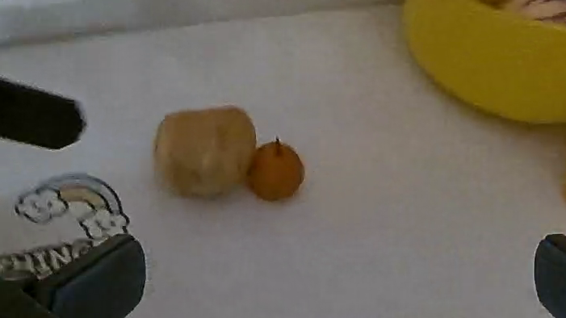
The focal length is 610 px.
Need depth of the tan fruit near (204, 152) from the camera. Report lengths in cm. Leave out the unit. 27.1
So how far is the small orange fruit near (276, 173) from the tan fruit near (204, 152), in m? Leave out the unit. 0.042
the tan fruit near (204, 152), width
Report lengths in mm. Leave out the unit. 49
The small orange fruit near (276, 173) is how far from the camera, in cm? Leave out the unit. 29.7
